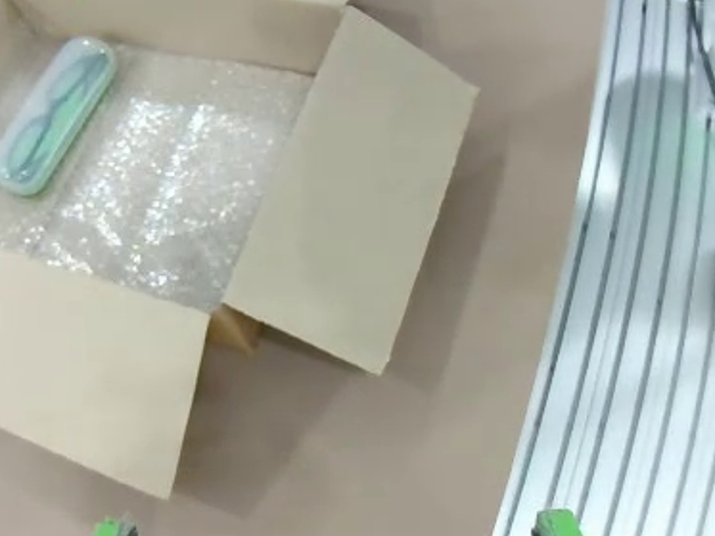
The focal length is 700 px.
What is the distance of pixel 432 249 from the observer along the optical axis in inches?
20.90

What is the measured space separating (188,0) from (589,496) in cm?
56.1

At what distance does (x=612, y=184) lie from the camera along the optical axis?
702 millimetres

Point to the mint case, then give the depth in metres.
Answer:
(52, 113), 0.575 metres

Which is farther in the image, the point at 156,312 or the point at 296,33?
the point at 296,33

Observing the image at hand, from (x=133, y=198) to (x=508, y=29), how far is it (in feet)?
1.198

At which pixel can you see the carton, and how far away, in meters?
(41, 353), 0.446 meters

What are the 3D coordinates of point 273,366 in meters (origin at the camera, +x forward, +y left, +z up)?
(0.510, 0.063, -0.073)

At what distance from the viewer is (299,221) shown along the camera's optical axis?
0.443 m

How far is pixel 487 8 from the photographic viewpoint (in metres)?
0.614

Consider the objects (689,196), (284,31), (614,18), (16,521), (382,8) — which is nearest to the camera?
(16,521)

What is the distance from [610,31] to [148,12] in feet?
1.760

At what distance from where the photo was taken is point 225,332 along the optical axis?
1.546ft

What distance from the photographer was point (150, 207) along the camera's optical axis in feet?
1.816

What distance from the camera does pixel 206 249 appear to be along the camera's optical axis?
0.531 m

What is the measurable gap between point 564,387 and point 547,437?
0.167ft

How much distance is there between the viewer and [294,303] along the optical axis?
1.419 feet

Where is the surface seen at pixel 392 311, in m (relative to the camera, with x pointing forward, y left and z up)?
(0.466, -0.023, -0.029)

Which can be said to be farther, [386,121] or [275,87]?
[275,87]
